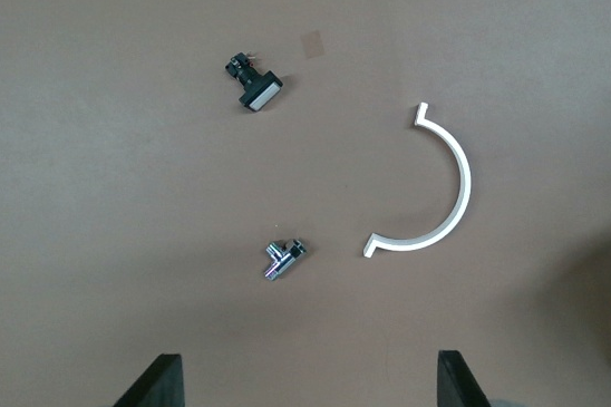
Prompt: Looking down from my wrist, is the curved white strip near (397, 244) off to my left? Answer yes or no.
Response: No.

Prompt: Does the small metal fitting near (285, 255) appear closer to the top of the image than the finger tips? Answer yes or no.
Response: Yes.

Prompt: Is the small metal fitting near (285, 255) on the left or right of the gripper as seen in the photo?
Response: Going by the photo, left.

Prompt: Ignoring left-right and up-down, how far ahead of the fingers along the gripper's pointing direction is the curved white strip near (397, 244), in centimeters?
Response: I'd say 35.2 cm.

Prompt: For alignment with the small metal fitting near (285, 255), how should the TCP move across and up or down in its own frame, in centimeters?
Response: It's 5.6 cm left and 3.8 cm down in the gripper's frame.

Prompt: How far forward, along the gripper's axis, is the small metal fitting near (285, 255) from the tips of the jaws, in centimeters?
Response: That'd be 35.8 cm.

